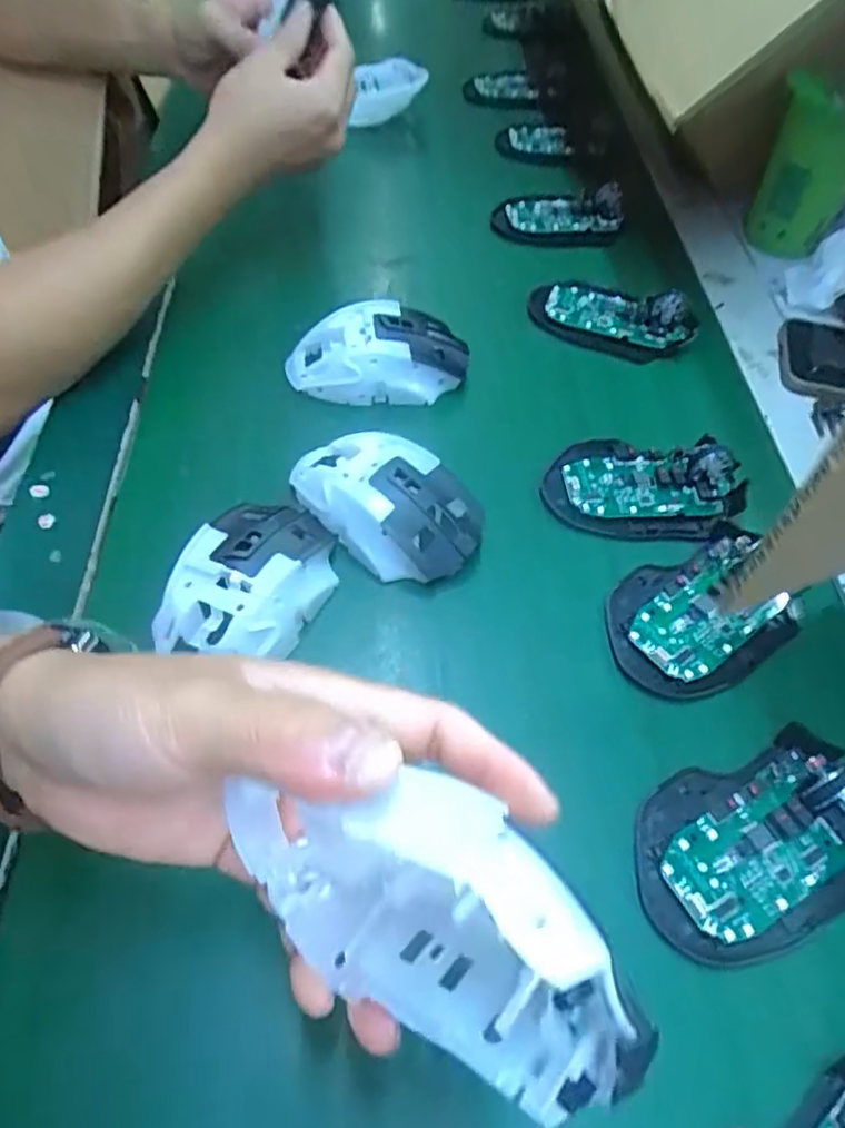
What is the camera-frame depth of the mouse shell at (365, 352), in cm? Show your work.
Opposite edges: (286, 359), (469, 359)
Real size across the view ~ 11.9 cm
Size in the image = 469 - 286 = 183 px
Focal length ~ 710 px
Depth = focal length * real size / size in the image = 710 * 11.9 / 183 = 46.2 cm
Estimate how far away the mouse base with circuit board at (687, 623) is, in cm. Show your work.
Opposite edges: (618, 669), (790, 596)
Real size across the view ~ 9.6 cm
Size in the image = sqrt((790 - 618)**2 + (669 - 596)**2) = 187 px
Depth = focal length * real size / size in the image = 710 * 9.6 / 187 = 36.4 cm
